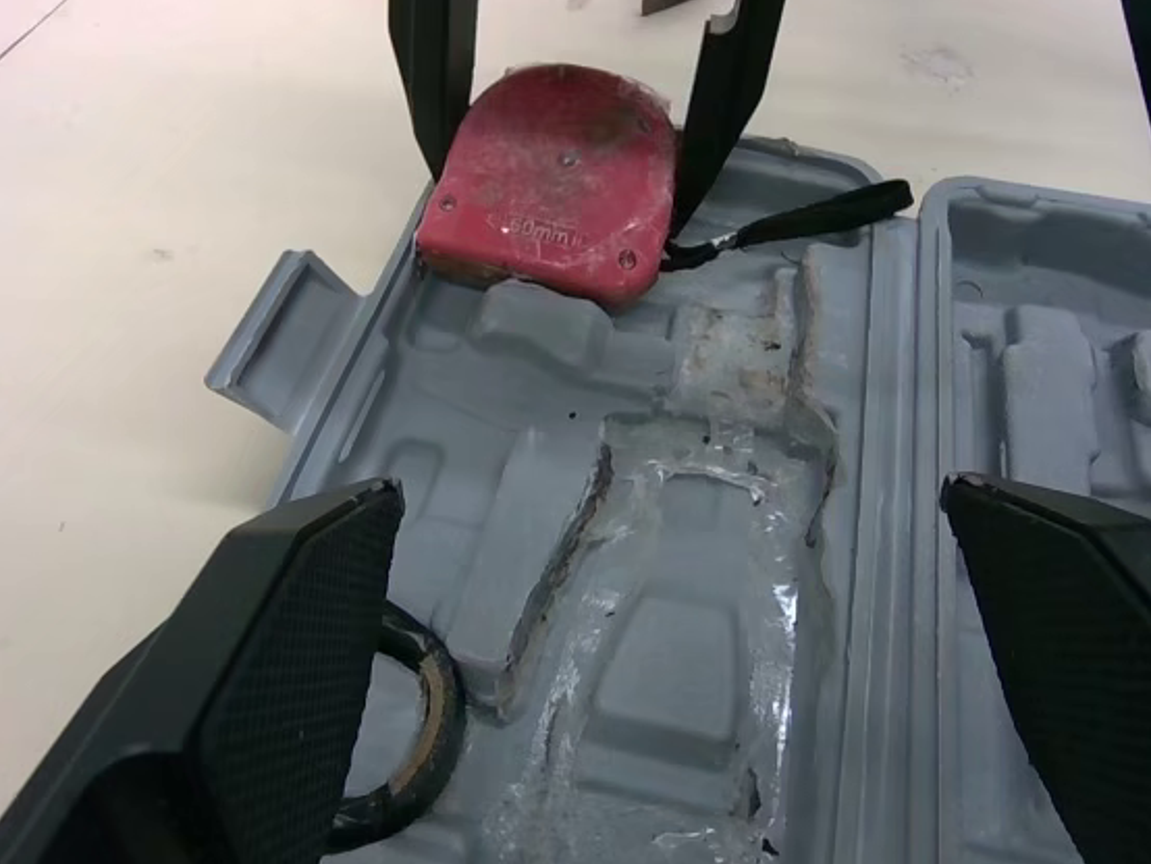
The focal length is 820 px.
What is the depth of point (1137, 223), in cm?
20.1
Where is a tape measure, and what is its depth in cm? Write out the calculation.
Pixel: (555, 181)
Edge pixels: (449, 153), (672, 202)
Size in the image = √((672 − 449)² + (202 − 153)²) = 228 px
True size ≈ 5.6 cm
Depth = focal length × true size ÷ size in the image = 820 × 5.6 ÷ 228 = 20.1 cm
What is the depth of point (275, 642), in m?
0.07
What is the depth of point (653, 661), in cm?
16.0
